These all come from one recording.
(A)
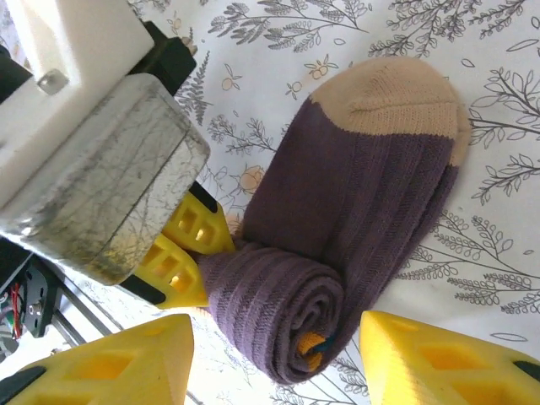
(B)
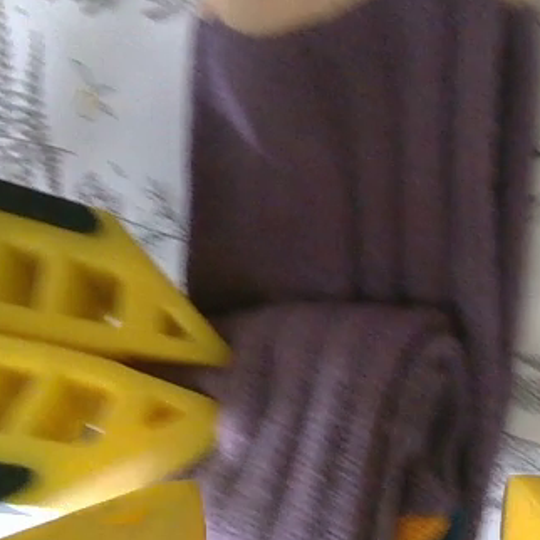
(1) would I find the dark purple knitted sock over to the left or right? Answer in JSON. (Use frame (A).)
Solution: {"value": "right"}
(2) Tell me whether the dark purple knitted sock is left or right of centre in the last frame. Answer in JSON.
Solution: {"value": "right"}
